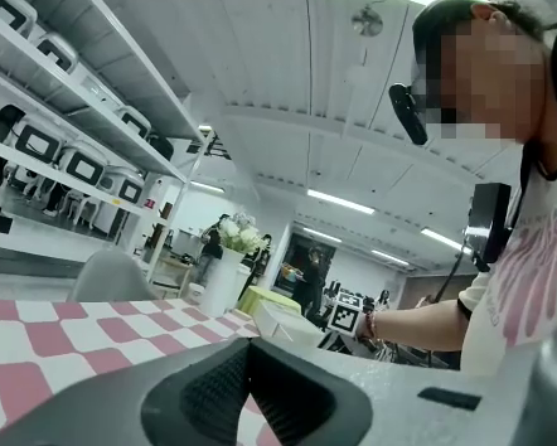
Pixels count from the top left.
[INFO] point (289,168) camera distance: 392 cm
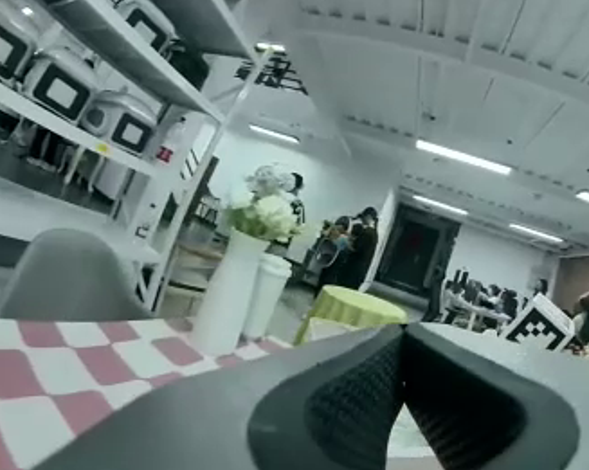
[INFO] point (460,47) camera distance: 161 cm
